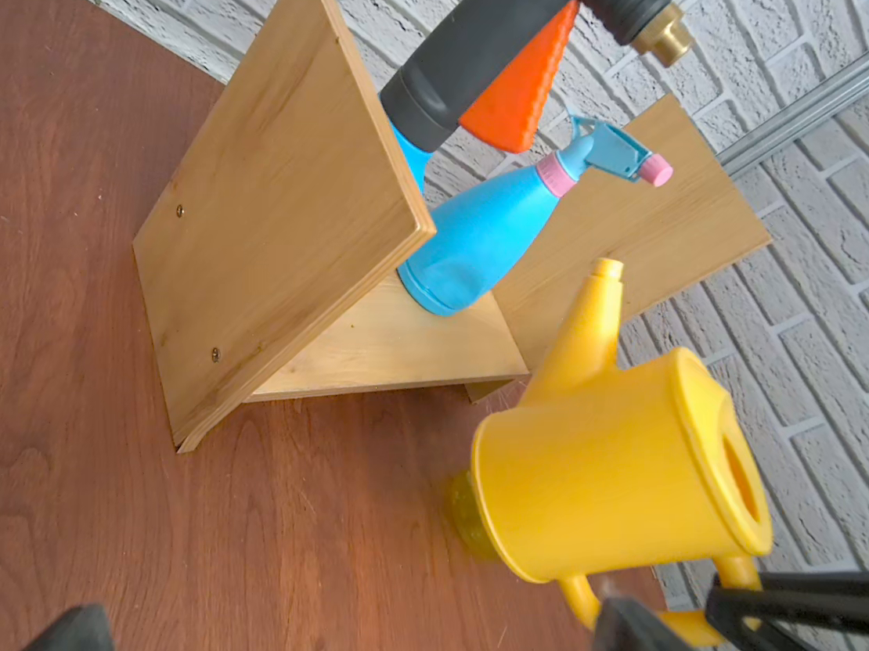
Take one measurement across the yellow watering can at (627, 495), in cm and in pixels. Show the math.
Physical size ~ 13.0 cm
Edge pixels: (561, 587), (712, 378)
Apparent size = sqrt((712 - 561)**2 + (587 - 378)**2) = 258 px
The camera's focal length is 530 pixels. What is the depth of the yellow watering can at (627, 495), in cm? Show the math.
Distance from the camera = focal length * physical size / apparent size = 530 * 13.0 / 258 = 26.7 cm
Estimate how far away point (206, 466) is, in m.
0.34
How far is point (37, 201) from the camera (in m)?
0.35
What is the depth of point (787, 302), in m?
0.70
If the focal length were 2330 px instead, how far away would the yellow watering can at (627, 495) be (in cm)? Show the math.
Distance from the camera = focal length * physical size / apparent size = 2330 * 13.0 / 258 = 117.4 cm
